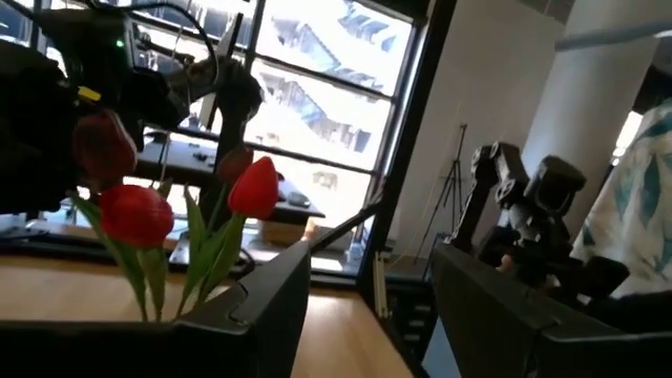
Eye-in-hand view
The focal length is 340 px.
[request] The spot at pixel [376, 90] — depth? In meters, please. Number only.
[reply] 3.62
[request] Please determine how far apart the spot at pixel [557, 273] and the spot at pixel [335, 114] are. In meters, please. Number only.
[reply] 3.27
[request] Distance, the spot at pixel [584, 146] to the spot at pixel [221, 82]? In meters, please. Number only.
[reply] 3.20
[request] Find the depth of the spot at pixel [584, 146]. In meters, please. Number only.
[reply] 2.82
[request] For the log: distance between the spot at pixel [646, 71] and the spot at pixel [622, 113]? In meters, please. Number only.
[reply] 0.31
